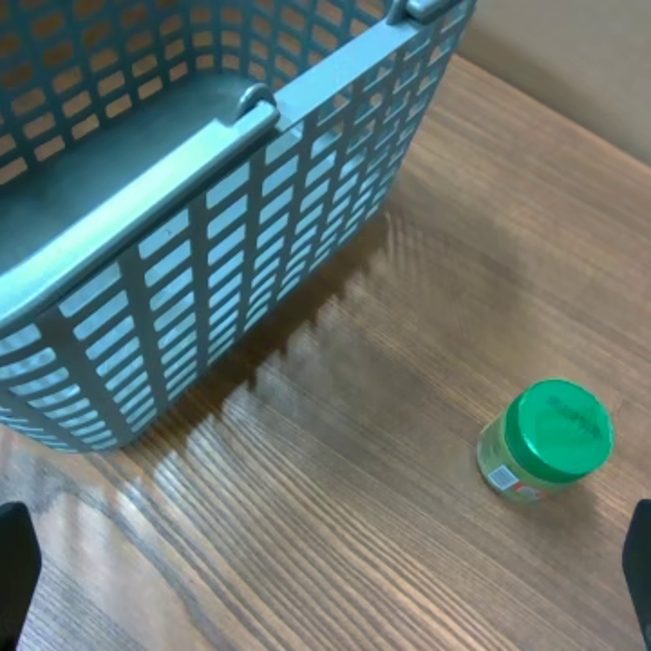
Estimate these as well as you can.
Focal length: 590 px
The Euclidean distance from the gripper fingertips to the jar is 314 millimetres.
